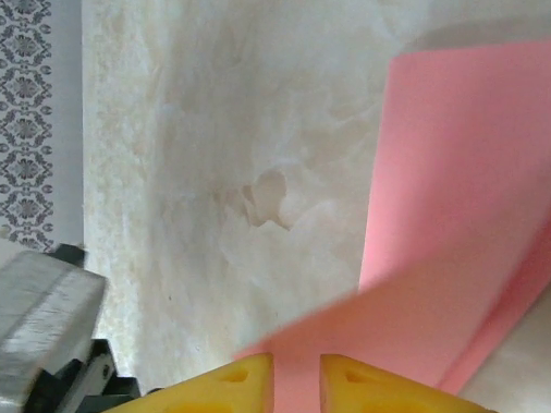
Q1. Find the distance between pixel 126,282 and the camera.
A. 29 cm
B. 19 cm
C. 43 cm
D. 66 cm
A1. C.

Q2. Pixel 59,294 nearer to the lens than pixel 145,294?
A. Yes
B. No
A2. A.

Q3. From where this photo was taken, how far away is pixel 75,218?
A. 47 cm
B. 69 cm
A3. B.

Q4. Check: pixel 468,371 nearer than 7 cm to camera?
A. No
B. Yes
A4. A.

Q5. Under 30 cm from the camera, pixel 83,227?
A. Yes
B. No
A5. B.

